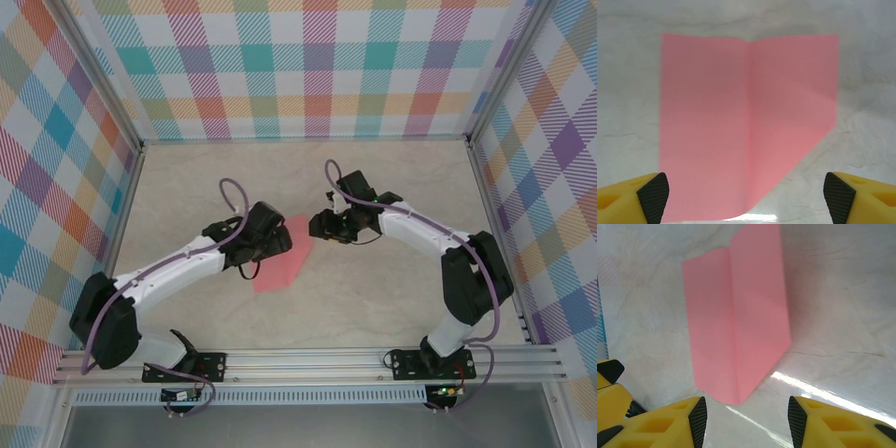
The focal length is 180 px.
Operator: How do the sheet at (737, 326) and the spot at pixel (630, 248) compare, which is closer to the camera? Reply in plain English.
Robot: The sheet at (737, 326), I think.
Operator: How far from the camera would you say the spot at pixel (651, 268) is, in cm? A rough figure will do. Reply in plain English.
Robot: About 32 cm from the camera.
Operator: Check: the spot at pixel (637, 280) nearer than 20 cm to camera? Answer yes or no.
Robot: No.
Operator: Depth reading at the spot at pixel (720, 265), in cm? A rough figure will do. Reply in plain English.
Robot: Approximately 22 cm.
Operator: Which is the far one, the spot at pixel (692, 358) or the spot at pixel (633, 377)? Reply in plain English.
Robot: My answer is the spot at pixel (633, 377).
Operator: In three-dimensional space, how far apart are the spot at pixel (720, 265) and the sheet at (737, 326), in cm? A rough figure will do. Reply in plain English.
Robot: Best guess: 8 cm.
